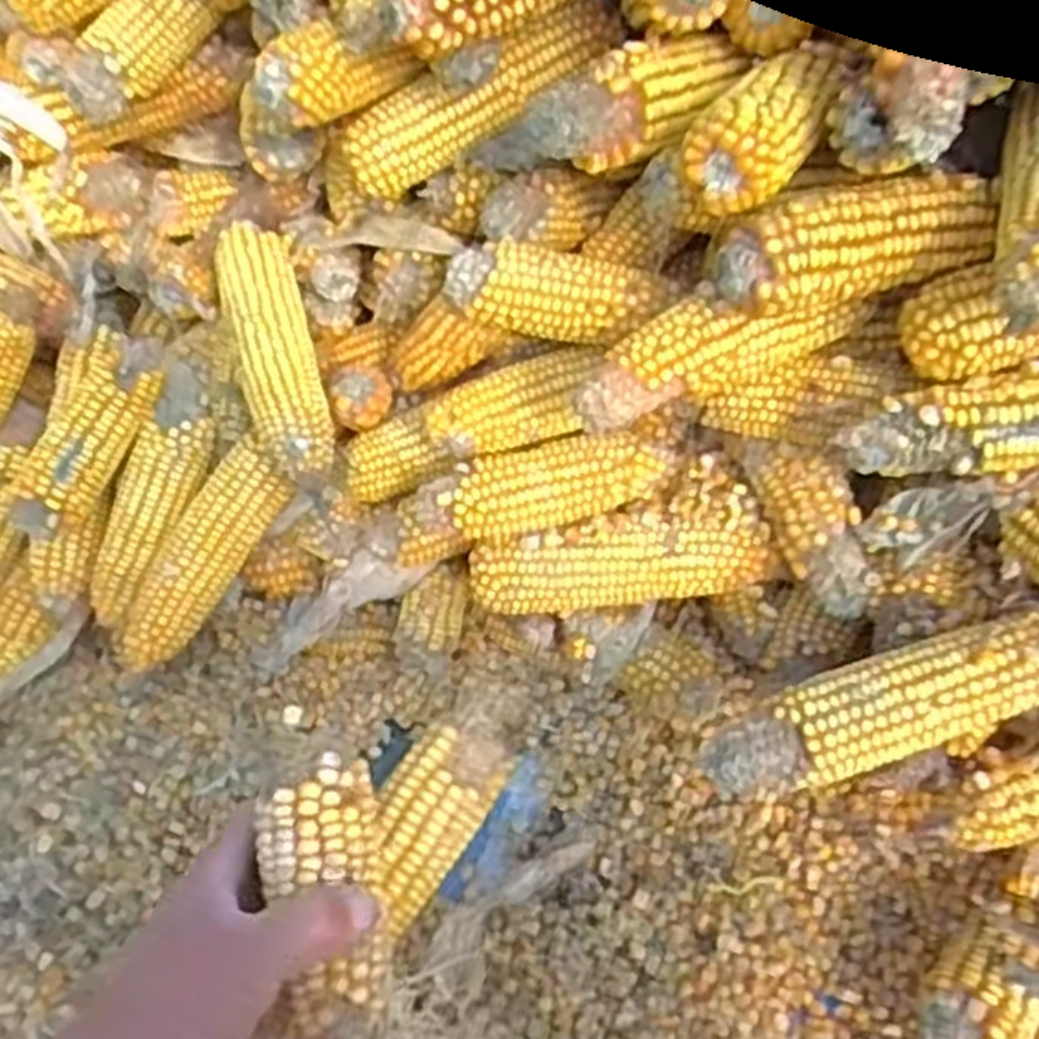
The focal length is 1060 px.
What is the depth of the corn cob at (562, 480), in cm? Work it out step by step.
Edges: (450, 508), (674, 457)
True size ~ 13.4 cm
Size in pixels = sqrt((674 - 450)**2 + (508 - 457)**2) = 230 px
Distance = focal length * true size / size in pixels = 1060 * 13.4 / 230 = 61.8 cm
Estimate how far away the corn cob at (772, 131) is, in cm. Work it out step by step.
Edges: (842, 50), (694, 199)
True size ~ 10.0 cm
Size in pixels = sqrt((842 - 694)**2 + (199 - 50)**2) = 210 px
Distance = focal length * true size / size in pixels = 1060 * 10.0 / 210 = 50.5 cm
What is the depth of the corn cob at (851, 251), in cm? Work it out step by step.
Edges: (707, 271), (997, 214)
True size ~ 14.0 cm
Size in pixels = sqrt((997 - 707)**2 + (271 - 214)**2) = 296 px
Distance = focal length * true size / size in pixels = 1060 * 14.0 / 296 = 50.1 cm
